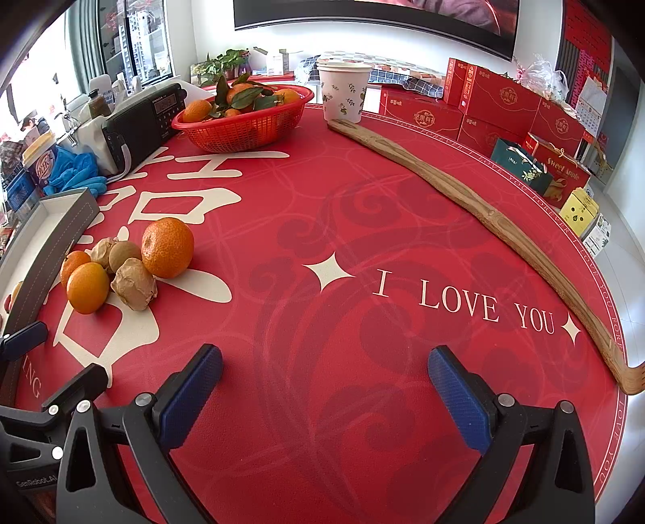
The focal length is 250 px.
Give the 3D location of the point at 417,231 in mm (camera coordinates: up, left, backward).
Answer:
(31, -65, -165)

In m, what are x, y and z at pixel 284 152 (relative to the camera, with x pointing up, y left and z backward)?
(0.127, 0.042, -0.232)

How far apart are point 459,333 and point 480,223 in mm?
108

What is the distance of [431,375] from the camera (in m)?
0.104

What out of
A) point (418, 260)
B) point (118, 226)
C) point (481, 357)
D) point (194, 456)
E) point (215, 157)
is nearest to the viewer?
point (194, 456)

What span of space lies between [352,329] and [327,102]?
0.289 metres

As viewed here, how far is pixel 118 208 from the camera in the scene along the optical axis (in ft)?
0.632

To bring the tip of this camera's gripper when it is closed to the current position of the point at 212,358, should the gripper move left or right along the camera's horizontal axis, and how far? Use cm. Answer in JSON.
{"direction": "left", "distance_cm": 5.1}

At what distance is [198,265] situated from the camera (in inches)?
5.74

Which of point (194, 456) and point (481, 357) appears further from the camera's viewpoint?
point (481, 357)

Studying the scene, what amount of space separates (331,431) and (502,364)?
10.0cm

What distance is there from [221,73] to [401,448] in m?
2.048

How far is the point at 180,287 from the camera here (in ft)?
0.446

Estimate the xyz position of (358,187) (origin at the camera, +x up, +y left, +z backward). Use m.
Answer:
(0.073, -0.027, -0.195)

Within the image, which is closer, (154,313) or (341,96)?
(154,313)

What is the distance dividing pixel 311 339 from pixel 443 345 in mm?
65

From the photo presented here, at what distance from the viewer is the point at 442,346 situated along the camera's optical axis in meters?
0.105

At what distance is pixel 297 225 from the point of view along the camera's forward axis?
0.545 ft

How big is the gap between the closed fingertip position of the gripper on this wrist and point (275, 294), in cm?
3.9

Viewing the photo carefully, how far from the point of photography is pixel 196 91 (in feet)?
0.996

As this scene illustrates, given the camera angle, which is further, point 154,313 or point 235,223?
point 235,223

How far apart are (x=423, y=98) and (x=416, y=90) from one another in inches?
3.98

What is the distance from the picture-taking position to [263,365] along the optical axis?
111 mm

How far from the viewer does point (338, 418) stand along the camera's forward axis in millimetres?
97

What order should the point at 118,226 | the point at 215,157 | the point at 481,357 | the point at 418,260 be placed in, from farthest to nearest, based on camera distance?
1. the point at 215,157
2. the point at 118,226
3. the point at 418,260
4. the point at 481,357

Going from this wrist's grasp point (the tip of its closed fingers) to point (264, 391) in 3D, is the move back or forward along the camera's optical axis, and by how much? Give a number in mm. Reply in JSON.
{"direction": "back", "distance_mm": 26}

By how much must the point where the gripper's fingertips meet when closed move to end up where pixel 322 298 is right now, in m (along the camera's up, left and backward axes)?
(0.025, 0.002, -0.004)
